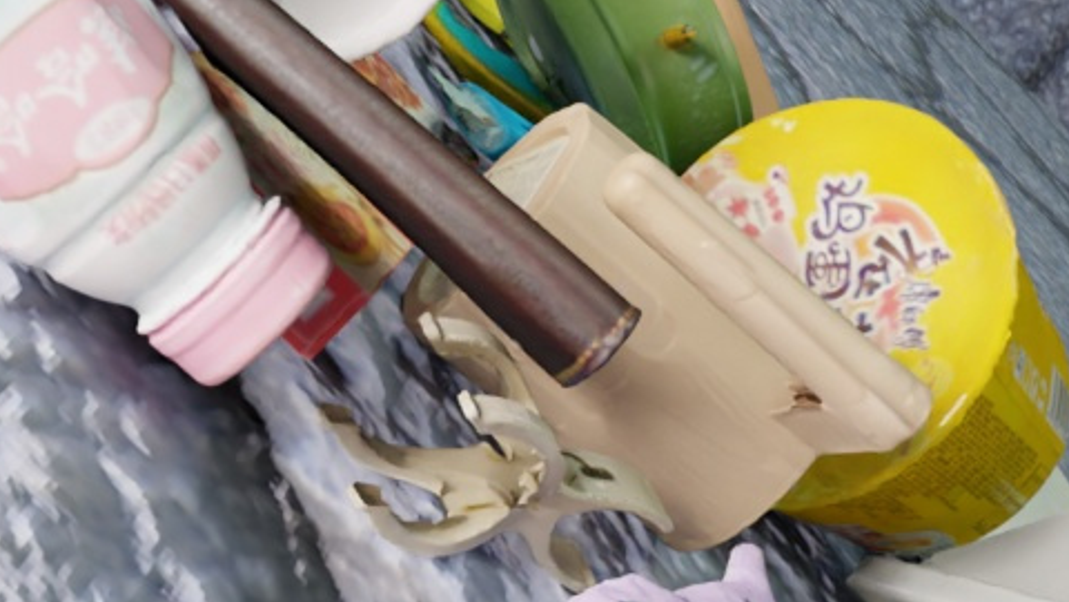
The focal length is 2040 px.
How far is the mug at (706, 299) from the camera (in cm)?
55.7
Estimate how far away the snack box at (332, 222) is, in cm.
55.9
